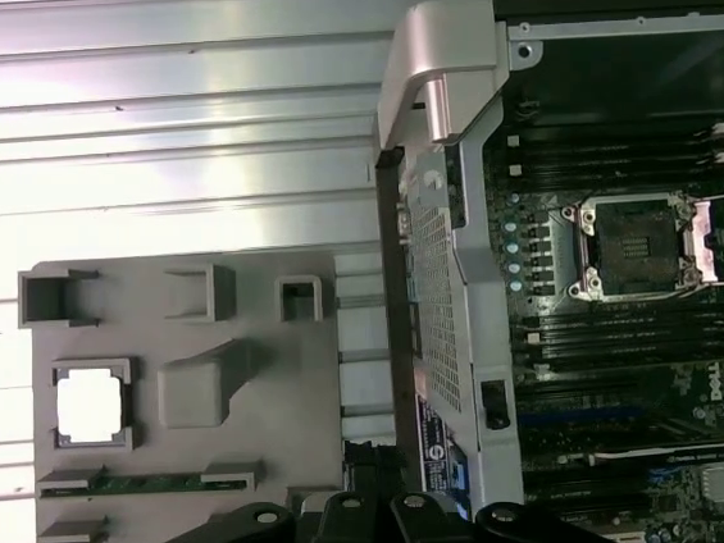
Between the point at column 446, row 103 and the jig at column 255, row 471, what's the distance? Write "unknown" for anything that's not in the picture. About 0.267 metres apart.
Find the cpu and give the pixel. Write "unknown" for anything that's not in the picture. column 91, row 409
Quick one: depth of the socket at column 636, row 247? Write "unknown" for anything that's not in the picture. Close to 0.366 metres.
